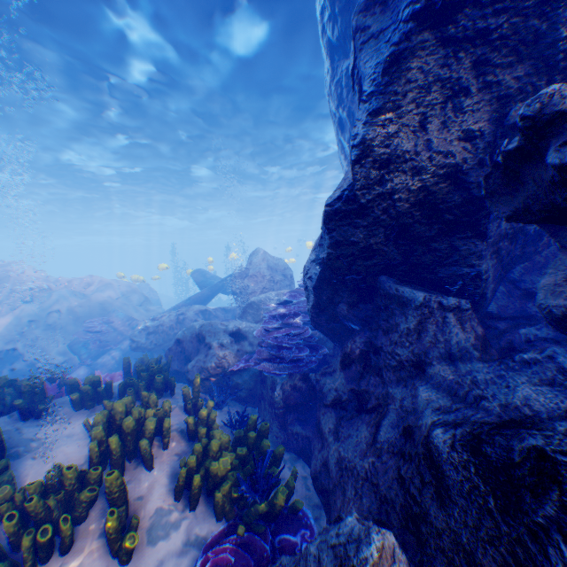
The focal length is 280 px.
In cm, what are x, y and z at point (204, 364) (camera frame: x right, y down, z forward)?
(-187, 191, 668)

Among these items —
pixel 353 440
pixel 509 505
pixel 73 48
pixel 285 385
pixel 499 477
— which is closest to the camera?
pixel 509 505

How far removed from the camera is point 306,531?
138 inches

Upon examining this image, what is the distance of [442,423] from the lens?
2.42 m

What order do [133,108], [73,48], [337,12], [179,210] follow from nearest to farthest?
[337,12] < [73,48] < [133,108] < [179,210]

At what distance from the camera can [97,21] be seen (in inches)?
373

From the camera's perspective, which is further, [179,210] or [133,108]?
[179,210]

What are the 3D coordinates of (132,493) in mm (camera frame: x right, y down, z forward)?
(-1961, 2720, 3680)

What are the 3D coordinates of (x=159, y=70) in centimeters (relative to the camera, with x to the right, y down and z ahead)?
(-522, -893, 1188)

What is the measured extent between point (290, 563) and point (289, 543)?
100 cm

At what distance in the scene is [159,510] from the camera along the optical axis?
11.4ft

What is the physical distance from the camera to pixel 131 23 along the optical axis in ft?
31.6

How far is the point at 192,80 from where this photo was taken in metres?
12.6

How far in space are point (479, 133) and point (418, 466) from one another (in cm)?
340

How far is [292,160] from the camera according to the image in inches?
891

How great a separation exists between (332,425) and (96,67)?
1555 centimetres

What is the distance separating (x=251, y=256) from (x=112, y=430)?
9285 mm

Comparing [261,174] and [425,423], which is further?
[261,174]

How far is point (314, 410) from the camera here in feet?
19.0

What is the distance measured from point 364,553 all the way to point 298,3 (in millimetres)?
13197

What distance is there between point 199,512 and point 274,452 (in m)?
1.19

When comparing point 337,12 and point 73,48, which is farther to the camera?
point 73,48

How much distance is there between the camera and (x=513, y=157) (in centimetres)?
234
